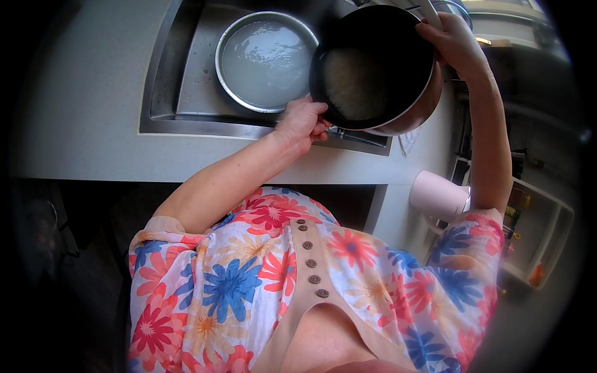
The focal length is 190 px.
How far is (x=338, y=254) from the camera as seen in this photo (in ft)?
0.689

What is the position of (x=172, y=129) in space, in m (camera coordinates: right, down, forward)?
(-0.228, -0.089, 0.273)

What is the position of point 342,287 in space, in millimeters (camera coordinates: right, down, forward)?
(42, 109, 170)

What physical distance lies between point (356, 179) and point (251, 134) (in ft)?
0.934

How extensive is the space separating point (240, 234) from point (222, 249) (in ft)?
0.106

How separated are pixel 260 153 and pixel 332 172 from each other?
0.230 metres

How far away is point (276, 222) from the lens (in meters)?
0.276

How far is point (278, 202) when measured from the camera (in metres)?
0.340

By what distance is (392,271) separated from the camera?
0.587 feet

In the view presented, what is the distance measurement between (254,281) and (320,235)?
11.0cm

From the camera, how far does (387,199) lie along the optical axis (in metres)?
0.563

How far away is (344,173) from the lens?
1.467 ft

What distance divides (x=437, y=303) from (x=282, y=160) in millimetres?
253

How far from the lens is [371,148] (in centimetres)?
46.1

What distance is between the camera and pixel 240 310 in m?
0.120

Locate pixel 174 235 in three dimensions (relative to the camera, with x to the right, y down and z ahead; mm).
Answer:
(-139, 61, 169)

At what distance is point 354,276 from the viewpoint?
182 millimetres

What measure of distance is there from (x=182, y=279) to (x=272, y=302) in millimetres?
87
